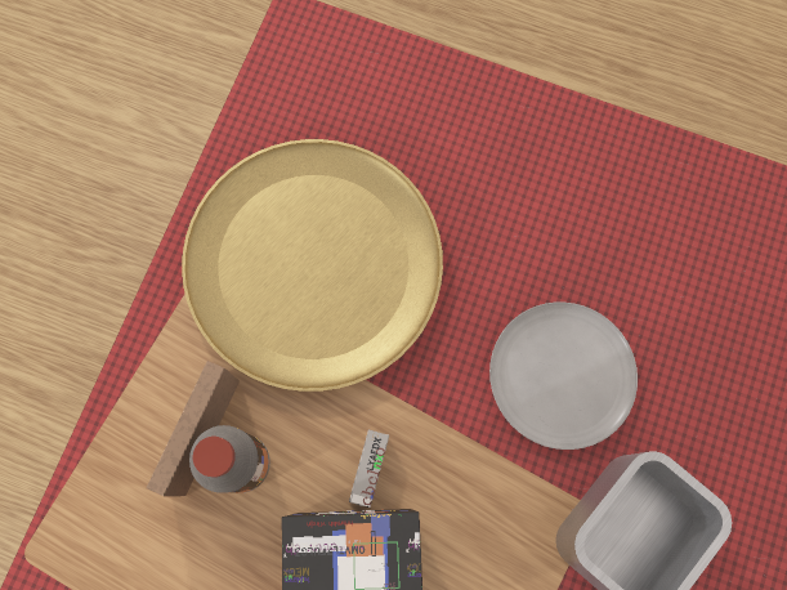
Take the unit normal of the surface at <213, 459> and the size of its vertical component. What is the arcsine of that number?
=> 90°.
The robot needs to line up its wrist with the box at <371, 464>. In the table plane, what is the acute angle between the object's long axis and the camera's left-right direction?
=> 75°.
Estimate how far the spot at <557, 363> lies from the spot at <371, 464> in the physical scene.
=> 20.0 cm.
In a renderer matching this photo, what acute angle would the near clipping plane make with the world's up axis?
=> 77°.
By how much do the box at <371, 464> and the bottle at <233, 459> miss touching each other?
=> 7.8 cm.
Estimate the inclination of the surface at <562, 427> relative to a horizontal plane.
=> 1°.
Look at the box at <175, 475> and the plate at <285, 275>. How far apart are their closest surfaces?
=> 0.7 cm.
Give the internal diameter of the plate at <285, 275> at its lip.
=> 24.1 cm.
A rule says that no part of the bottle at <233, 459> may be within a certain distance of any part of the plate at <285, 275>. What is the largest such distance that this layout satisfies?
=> 4.7 cm.
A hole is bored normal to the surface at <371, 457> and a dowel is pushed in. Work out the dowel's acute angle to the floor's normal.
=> 0°.
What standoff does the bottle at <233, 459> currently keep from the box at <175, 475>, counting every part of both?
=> 0.7 cm.
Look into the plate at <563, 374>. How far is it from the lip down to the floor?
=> 0.8 cm.
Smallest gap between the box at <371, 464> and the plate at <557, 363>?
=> 10.3 cm.
